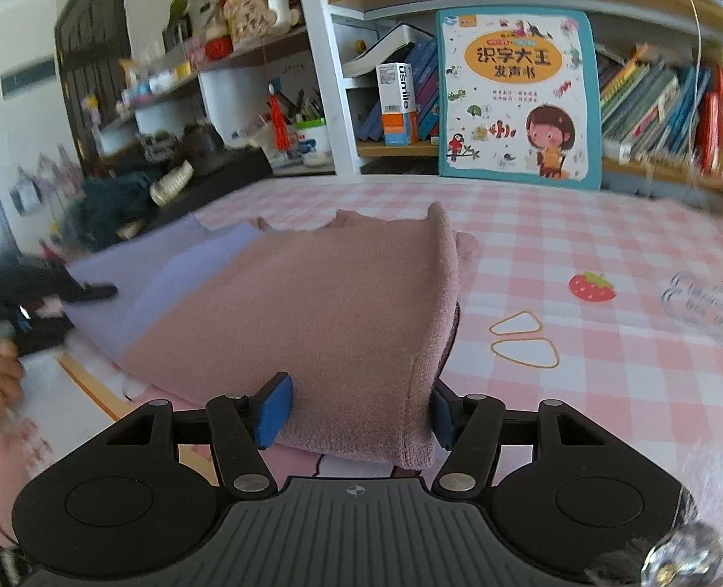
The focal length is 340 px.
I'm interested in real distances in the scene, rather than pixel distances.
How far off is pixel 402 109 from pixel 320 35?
0.629ft

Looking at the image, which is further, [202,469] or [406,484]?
[202,469]

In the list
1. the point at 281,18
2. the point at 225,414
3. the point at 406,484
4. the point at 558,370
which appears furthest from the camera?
the point at 281,18

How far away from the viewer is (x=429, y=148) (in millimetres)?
516

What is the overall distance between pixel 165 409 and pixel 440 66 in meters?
0.554

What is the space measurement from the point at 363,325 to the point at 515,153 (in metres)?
0.404

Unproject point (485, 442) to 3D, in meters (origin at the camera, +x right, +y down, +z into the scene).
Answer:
(0.027, 0.032, 0.068)

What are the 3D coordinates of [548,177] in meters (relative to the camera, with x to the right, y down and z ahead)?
(0.261, -0.162, 0.418)

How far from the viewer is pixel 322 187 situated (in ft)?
1.759

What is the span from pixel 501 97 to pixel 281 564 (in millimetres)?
540

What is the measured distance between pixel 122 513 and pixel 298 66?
103.1 cm

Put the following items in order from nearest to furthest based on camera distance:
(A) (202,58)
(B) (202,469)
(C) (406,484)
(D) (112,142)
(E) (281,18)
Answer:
(C) (406,484), (B) (202,469), (E) (281,18), (A) (202,58), (D) (112,142)

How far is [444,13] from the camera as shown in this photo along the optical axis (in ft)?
1.334

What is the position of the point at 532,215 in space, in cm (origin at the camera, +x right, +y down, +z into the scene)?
(18.4, -8.4, 33.8)

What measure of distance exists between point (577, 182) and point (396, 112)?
0.302m

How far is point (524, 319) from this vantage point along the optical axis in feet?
0.663

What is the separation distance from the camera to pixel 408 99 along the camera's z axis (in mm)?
512

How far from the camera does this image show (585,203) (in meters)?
0.352

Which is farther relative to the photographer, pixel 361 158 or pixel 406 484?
pixel 361 158

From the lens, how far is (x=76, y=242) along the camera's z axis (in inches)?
23.68

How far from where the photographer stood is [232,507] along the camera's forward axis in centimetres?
4.8

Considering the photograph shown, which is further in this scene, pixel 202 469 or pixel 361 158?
pixel 361 158

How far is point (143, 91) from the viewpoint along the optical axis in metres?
0.809
